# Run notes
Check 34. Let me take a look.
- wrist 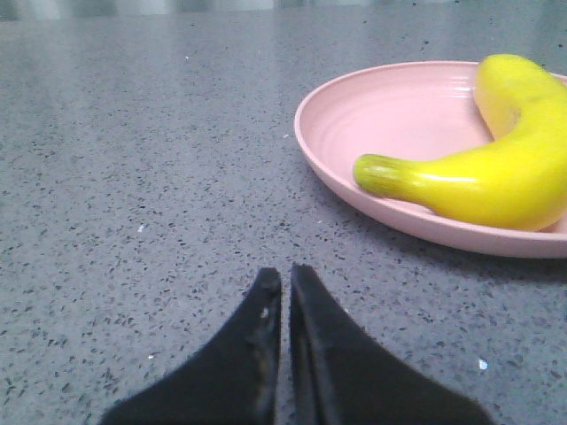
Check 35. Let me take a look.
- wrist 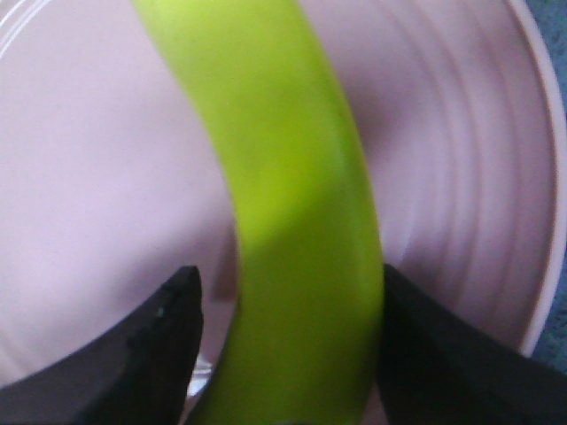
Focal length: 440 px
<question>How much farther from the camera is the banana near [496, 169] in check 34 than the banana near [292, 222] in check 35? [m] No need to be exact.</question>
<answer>0.08m.</answer>
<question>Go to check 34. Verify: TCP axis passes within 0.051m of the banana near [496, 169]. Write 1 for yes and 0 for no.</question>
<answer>0</answer>
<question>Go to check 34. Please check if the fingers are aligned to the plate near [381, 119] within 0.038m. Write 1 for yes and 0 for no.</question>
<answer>0</answer>
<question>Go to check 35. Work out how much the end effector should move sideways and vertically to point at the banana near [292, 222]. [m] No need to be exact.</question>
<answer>Right by 0.00m / up by 0.03m.</answer>
